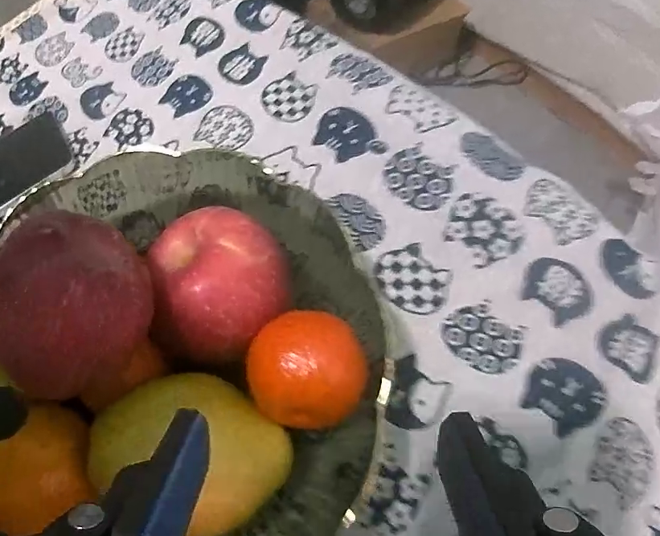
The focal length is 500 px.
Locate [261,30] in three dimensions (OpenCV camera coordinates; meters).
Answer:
(-0.050, -0.177, 0.337)

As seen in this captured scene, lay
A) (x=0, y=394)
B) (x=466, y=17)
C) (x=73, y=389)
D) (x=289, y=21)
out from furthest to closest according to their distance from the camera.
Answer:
(x=466, y=17) → (x=289, y=21) → (x=73, y=389) → (x=0, y=394)

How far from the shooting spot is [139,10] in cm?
37.7

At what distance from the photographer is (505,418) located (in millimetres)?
208

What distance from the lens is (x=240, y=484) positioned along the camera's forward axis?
0.17 metres

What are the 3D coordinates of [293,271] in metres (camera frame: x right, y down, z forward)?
(-0.017, 0.001, 0.236)

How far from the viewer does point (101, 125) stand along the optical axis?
33.4 cm

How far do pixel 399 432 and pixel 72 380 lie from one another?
14.2 cm

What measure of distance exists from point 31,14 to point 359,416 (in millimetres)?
483

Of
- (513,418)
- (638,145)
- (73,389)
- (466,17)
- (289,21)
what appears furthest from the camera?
(466,17)

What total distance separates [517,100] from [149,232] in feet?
2.39

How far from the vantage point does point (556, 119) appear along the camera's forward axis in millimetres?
779

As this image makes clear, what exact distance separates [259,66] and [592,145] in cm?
65.7

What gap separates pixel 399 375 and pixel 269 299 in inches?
2.95

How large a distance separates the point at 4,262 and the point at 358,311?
0.14 m

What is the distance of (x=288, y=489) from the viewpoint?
8.23 inches

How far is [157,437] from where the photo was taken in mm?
166

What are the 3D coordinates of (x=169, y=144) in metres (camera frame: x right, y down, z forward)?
(-0.109, -0.086, 0.320)

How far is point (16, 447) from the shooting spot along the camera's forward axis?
0.539 ft

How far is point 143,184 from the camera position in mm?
268

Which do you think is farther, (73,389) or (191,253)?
(191,253)

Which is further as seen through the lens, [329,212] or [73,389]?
[329,212]

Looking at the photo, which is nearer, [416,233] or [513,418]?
[513,418]
